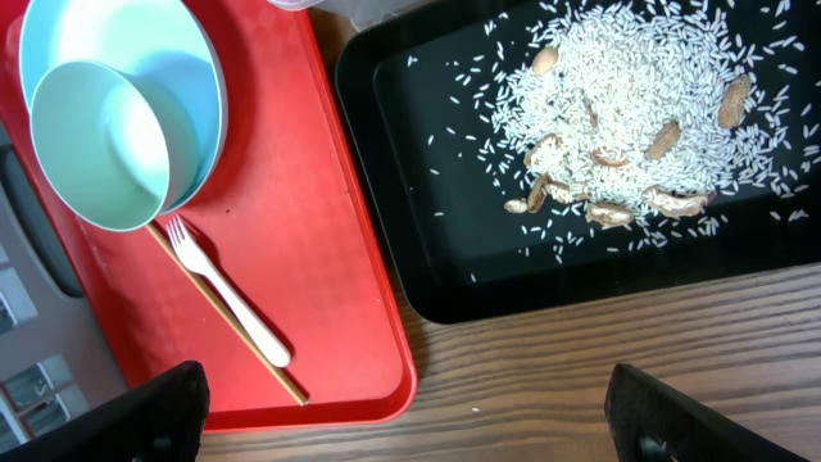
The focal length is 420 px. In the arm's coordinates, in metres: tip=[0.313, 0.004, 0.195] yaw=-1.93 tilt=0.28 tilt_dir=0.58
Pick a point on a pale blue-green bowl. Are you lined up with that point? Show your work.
Pale blue-green bowl: at (112, 134)
Spot straight below the gripper: (474, 205)
Error right in the image ≈ -0.296 m
Error up in the image ≈ 0.043 m
Image right, in the arm's axes = (cos(yaw), sin(yaw)) = (cos(-1.93), sin(-1.93)) = (-0.352, -0.936)
Image up, in the arm's axes = (-sin(yaw), cos(yaw)) = (0.936, -0.352)
Move = error right × image right + error up × image up = -0.296 × (-0.352, -0.936) + 0.043 × (0.936, -0.352) = (0.144, 0.262) m
Goal = tip + move = (0.313, 0.004) + (0.144, 0.262) = (0.457, 0.266) m
Distance to move = √(0.144² + 0.262²) = 0.299 m
Lined up (within 0.02 m)? 0.299 ≥ 0.02, so no
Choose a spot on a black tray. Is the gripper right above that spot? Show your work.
Black tray: at (459, 244)
Spot straight below the gripper: (474, 205)
Error right in the image ≈ -0.009 m
Error up in the image ≈ -0.029 m
Image right, in the arm's axes = (cos(yaw), sin(yaw)) = (cos(-1.93), sin(-1.93)) = (-0.352, -0.936)
Image up, in the arm's axes = (-sin(yaw), cos(yaw)) = (0.936, -0.352)
Move = error right × image right + error up × image up = -0.009 × (-0.352, -0.936) + (-0.029) × (0.936, -0.352) = (-0.024, 0.019) m
Goal = tip + move = (0.313, 0.004) + (-0.024, 0.019) = (0.289, 0.023) m
Distance to move = √((-0.024)² + 0.019²) = 0.031 m
Lined up (within 0.02 m)? 0.031 ≥ 0.02, so no
